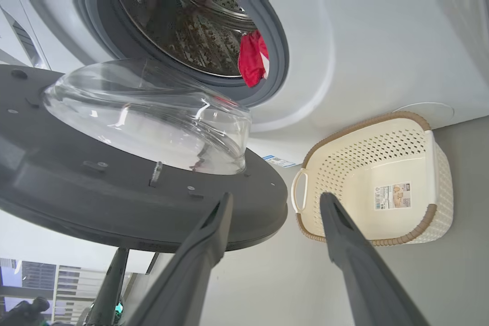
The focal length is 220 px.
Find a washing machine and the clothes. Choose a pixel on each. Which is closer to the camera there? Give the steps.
Washing machine: at (387, 67), depth ≈ 29.7 cm
Clothes: at (253, 59), depth ≈ 44.7 cm
Depths: 29.7 < 44.7
Closer to the camera: washing machine
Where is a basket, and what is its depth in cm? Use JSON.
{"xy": [439, 189], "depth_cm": 27.7}
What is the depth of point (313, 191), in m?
0.527
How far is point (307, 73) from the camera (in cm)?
35.9
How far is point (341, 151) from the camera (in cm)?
51.3
